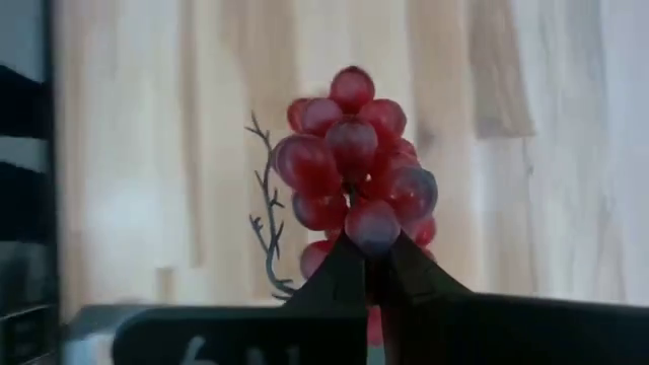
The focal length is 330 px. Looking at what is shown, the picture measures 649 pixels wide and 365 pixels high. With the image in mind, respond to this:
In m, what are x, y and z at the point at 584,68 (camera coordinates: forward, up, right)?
(0.220, 0.079, 0.173)

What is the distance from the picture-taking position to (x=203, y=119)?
0.274 meters

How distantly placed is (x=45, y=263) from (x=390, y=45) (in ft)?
1.151

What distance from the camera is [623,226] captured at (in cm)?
21.4

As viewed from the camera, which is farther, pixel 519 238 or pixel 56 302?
pixel 56 302

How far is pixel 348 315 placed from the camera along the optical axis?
35 millimetres

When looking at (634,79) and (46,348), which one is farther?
(46,348)

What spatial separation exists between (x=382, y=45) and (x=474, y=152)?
10.4cm

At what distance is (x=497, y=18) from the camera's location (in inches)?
9.09

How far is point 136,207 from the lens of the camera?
0.285 metres

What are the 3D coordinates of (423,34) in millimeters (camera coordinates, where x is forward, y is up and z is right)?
(241, 110, 70)

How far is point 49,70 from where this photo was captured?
30.6 cm

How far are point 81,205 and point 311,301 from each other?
323mm

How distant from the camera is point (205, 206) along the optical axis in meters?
0.272

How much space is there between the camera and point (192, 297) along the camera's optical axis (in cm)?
27.3

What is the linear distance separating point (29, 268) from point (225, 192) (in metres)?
0.187

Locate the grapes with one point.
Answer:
(354, 166)
